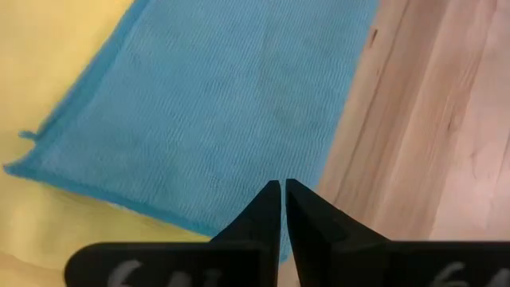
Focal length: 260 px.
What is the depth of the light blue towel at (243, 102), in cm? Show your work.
Physical size: about 15.5 cm
Edge pixels: (97, 57), (334, 131)
Size in pixels = sqrt((334 - 97)^2 + (131 - 57)^2) = 248 px
Distance = focal length * physical size / size in pixels = 260 * 15.5 / 248 = 16.2 cm
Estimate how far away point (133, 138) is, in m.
0.142
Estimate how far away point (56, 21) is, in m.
0.146
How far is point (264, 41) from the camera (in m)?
0.177
